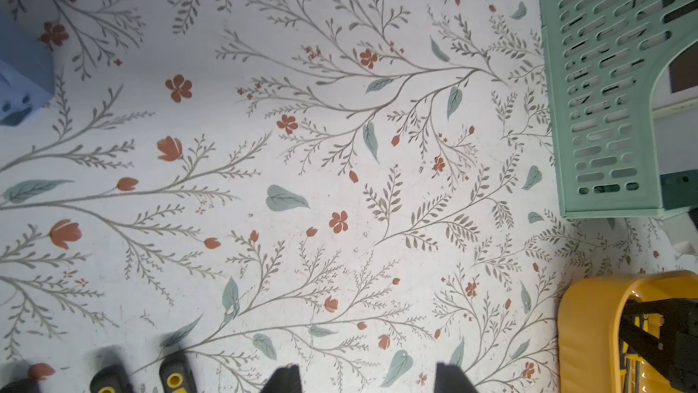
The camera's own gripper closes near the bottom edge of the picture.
### to reach the book organiser located at <603, 70> the gripper should move how much each direction in its frame
A: right: 222 millimeters, down: 61 millimeters, forward: 247 millimeters B: left: 222 millimeters, down: 61 millimeters, forward: 247 millimeters C: right: 222 millimeters, up: 61 millimeters, forward: 247 millimeters D: left: 222 millimeters, up: 61 millimeters, forward: 247 millimeters
C

### How far sideways, vertically and forward or back is the storage box located at <589, 385> from the tool tip?
A: left: 208 millimeters, down: 179 millimeters, forward: 123 millimeters B: right: 208 millimeters, up: 179 millimeters, forward: 123 millimeters C: left: 208 millimeters, up: 179 millimeters, forward: 123 millimeters D: right: 208 millimeters, down: 179 millimeters, forward: 123 millimeters
D

